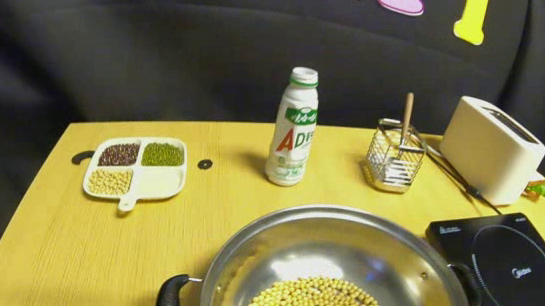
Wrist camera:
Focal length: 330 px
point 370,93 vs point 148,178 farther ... point 370,93
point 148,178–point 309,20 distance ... 0.508m
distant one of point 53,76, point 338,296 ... point 53,76
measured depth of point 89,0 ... 0.487m
